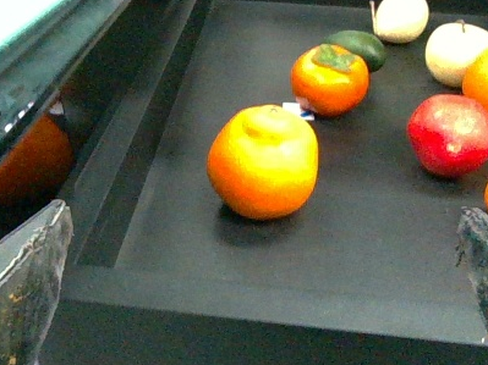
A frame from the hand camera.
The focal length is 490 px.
Seen from the camera, the orange fruit at <261, 161> lies at a depth of 0.39 meters.
